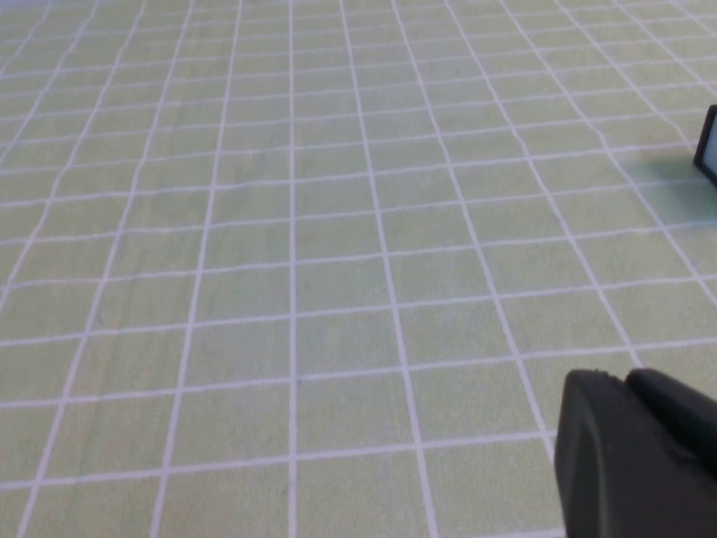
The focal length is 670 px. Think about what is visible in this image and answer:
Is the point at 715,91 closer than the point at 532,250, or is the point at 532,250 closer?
the point at 532,250

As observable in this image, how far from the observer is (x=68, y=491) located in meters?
0.266

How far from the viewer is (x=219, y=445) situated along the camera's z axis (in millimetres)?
274

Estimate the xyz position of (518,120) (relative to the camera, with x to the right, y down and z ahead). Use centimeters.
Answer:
(11.2, -10.8, 46.6)

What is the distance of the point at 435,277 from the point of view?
13.60 inches

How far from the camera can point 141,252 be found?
37.7 centimetres

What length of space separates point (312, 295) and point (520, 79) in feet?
0.912

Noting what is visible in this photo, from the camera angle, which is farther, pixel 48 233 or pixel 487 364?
pixel 48 233

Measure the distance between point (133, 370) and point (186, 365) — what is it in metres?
0.023

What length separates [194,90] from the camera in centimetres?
54.4

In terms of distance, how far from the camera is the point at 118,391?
30.2 centimetres

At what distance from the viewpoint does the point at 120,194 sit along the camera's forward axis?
1.405 ft

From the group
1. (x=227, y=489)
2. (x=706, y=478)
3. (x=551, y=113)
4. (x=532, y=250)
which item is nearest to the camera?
(x=706, y=478)

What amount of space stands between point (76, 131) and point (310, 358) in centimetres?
30.4

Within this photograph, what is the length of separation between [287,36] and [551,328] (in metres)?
0.421

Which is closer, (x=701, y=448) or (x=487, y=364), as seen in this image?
(x=701, y=448)

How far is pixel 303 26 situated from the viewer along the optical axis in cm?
63.8

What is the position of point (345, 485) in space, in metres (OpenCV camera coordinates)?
(-0.003, 0.079, 0.258)

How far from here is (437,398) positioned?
0.286 m

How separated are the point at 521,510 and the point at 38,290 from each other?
0.872ft

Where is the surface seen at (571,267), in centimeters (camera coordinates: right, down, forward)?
(11.0, -0.5, 34.3)

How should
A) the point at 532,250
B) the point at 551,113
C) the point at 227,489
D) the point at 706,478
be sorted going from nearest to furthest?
the point at 706,478 → the point at 227,489 → the point at 532,250 → the point at 551,113

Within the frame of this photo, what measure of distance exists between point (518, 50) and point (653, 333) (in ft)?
1.073
